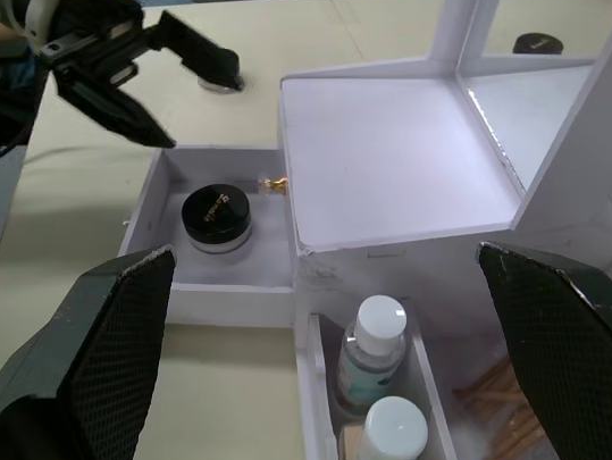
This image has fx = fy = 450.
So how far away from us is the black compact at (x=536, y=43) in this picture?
61.1 cm
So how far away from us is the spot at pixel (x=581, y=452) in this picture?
7.2 cm
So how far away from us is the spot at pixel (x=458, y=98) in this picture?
31.7 cm
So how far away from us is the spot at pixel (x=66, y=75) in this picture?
25.3 cm
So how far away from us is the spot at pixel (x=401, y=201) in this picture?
24.9 cm
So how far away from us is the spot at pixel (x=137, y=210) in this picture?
32.2 cm
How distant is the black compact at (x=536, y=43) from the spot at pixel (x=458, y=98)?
39.5 cm
